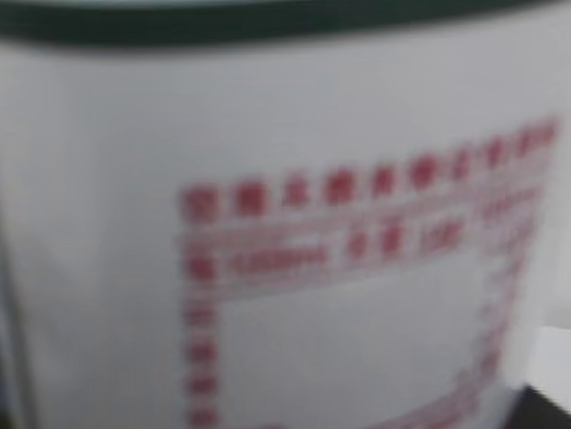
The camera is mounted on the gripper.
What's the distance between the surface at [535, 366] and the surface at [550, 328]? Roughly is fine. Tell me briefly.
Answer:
Around 0.03 meters.
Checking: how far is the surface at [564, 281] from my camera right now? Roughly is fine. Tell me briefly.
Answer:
Maybe 0.36 meters.
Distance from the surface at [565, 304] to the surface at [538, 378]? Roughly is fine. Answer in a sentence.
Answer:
My estimate is 0.06 meters.
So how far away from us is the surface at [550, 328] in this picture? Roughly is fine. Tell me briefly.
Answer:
0.35 meters from the camera.
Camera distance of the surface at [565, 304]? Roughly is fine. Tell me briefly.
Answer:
0.37 meters, roughly.
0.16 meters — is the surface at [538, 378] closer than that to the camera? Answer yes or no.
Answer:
no
